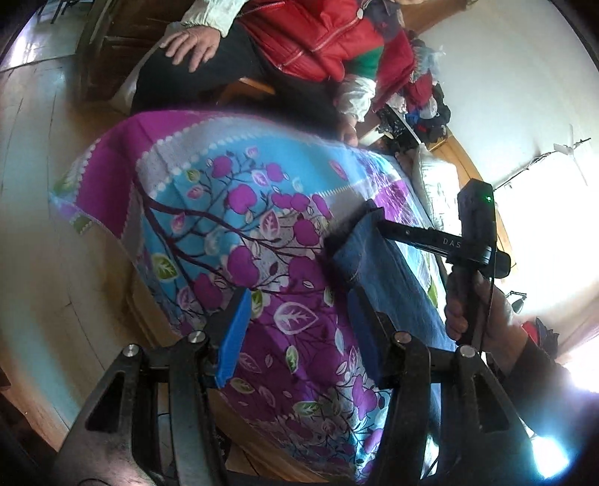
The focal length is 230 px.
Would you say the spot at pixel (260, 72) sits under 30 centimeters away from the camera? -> no
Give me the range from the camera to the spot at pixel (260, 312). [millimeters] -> 125 millimeters
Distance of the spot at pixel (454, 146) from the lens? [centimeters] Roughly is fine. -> 138 centimeters
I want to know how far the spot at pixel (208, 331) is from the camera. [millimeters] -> 81 millimeters
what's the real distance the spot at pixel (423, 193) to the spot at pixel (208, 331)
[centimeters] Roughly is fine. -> 127 centimeters
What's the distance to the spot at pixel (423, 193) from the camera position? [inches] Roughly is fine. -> 43 inches
